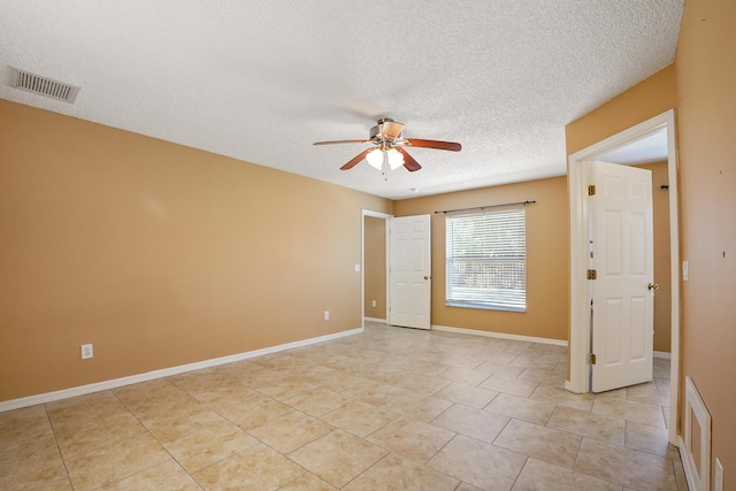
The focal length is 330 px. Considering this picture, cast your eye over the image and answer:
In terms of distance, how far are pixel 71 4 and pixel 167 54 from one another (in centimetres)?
47

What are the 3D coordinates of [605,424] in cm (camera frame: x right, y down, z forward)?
(174, 132, 239)

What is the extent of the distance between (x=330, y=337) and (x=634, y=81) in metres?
4.63

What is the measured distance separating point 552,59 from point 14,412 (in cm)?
476

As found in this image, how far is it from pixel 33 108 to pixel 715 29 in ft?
14.6

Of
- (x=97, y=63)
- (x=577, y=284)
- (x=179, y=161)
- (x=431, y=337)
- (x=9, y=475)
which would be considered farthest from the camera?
(x=431, y=337)

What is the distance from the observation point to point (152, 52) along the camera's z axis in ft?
6.73

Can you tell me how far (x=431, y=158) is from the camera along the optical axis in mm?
3992

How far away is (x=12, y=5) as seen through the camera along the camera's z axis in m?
1.68

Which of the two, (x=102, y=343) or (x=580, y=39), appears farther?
(x=102, y=343)

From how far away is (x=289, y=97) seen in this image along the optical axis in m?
2.59

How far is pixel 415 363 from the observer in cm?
390

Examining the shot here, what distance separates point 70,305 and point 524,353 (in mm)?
5025

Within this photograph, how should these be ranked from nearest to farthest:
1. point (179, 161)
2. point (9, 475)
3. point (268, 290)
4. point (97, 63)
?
point (9, 475)
point (97, 63)
point (179, 161)
point (268, 290)

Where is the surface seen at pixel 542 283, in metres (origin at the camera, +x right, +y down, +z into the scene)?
(2.65, 0.58, 4.96)

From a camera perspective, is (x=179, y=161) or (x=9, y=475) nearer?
(x=9, y=475)

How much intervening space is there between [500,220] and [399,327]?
8.79 ft

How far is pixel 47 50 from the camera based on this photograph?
2037 mm

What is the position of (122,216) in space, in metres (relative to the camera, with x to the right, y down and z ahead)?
(-2.43, -0.28, 3.22)

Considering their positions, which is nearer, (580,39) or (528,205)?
(580,39)

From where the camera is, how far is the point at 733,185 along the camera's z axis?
1.07 metres

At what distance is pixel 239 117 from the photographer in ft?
9.75

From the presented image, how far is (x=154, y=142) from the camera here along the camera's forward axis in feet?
11.3
